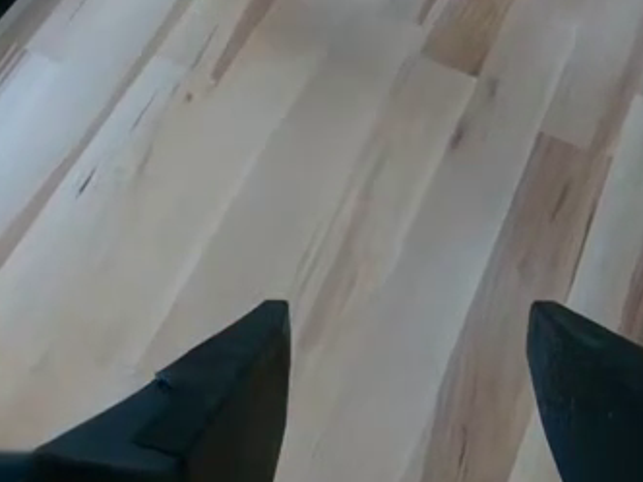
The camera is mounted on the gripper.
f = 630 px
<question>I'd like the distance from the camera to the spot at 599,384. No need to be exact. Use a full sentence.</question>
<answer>The distance from the camera to the spot at 599,384 comes out to 0.08 m.</answer>
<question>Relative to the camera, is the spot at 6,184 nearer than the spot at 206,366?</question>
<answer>no</answer>
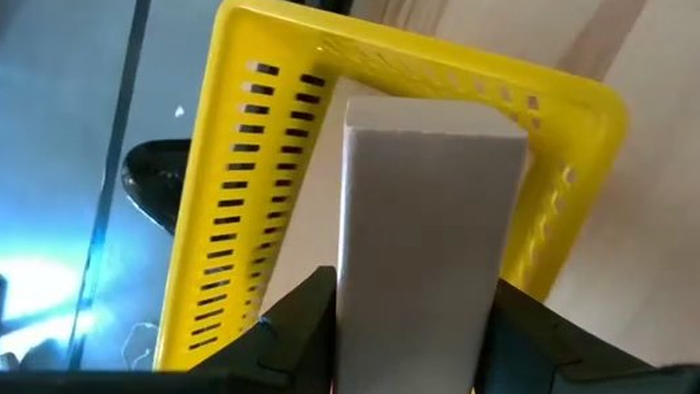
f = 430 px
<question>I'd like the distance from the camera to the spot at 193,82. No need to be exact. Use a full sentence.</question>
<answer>The distance from the camera to the spot at 193,82 comes out to 1.39 m.</answer>
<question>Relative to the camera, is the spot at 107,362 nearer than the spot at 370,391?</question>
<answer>no</answer>
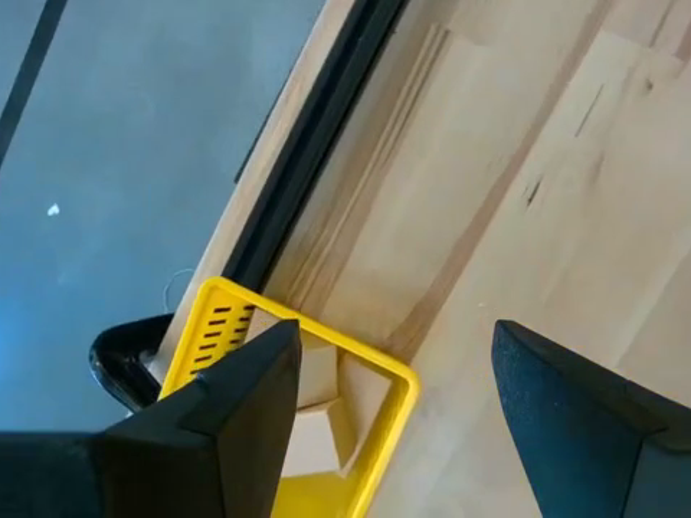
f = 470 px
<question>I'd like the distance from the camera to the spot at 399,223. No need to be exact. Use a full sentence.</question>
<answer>The distance from the camera to the spot at 399,223 comes out to 0.26 m.</answer>
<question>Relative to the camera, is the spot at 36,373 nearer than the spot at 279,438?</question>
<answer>no</answer>
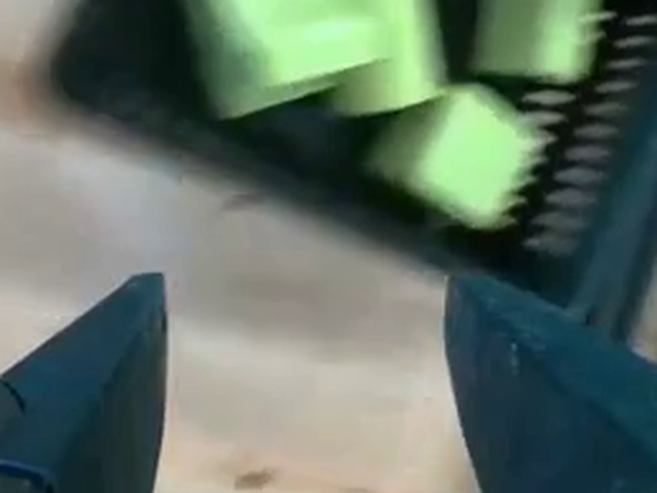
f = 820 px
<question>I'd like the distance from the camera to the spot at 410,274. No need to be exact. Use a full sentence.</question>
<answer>The distance from the camera to the spot at 410,274 comes out to 0.28 m.</answer>
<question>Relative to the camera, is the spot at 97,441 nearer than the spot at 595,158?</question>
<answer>yes</answer>
